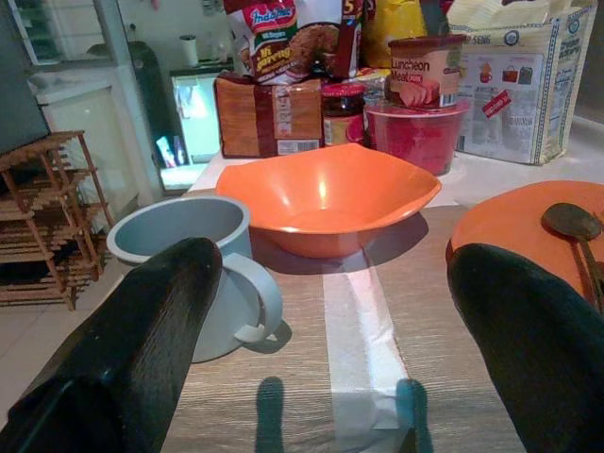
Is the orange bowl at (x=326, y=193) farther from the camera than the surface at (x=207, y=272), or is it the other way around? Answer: Looks like the orange bowl at (x=326, y=193).
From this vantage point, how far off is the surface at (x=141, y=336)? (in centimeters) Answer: The camera is 6.2 centimeters from the surface at (x=141, y=336).
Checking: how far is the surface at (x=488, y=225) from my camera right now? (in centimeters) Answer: It's 34.3 centimeters away.
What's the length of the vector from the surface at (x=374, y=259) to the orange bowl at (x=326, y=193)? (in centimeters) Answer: That's roughly 10.6 centimeters.
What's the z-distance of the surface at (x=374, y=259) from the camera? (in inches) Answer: About 12.9 inches from the camera.
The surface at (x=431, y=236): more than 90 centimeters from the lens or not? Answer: no
